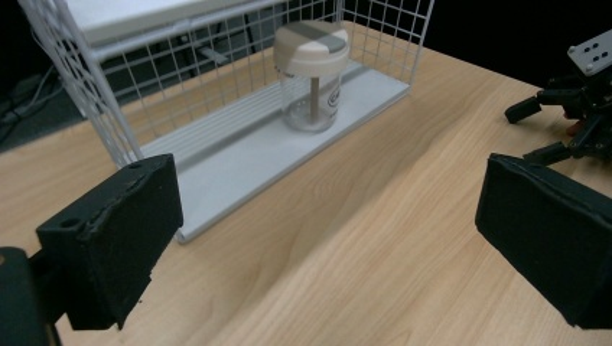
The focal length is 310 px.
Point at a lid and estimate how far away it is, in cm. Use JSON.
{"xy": [311, 41], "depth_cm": 31.5}
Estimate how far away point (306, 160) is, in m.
0.385
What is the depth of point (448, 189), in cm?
35.7
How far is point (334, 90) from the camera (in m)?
0.356
